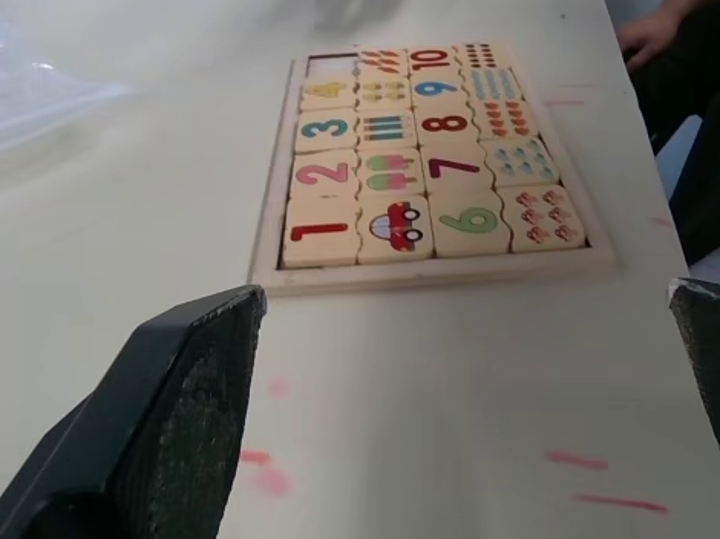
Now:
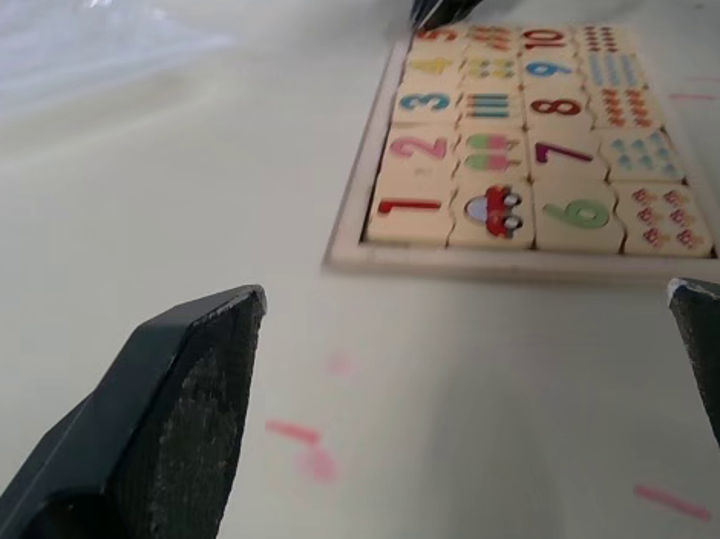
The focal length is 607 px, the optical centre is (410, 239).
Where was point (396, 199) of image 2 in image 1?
[306, 225]
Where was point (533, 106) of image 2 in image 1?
[424, 124]
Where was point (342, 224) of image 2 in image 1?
[259, 254]
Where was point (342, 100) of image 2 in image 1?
[245, 133]
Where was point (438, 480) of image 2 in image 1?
[370, 471]
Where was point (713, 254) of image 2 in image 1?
[586, 244]
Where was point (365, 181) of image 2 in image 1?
[276, 211]
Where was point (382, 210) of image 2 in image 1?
[294, 237]
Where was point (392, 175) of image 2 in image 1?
[301, 202]
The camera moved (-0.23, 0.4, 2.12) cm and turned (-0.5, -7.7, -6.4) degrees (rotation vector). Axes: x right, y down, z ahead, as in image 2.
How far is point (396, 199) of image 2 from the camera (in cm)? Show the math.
Same point in image 1: (306, 225)
Lens distortion: small
Without the rotation = (306, 225) rotated by (0.5, 7.7, 6.4) degrees = (391, 213)
Parallax in y = 213 - 199 = 14 px
Pixels from centre = 213 - 239 = -26 px
Depth = (focal length * move down - pixels from centre * move ahead) / parallax = (607 * 0.4 - (-26) * 2.12) / 14 = (242.8 - (-55.12)) / 14 = 297.92 / 14 = 21.3 cm
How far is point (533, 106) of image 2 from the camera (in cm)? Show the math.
Same point in image 1: (424, 124)
Lens distortion: small
Without the rotation = (424, 124) rotated by (0.5, 7.7, 6.4) degrees = (520, 124)
Parallax in y = 124 - 106 = 18 px
Pixels from centre = 124 - 239 = -115 px
Depth = (focal length * move down - pixels from centre * move ahead) / parallax = (607 * 0.4 - (-115) * 2.12) / 18 = (242.8 - (-243.8)) / 18 = 486.6 / 18 = 27.0 cm
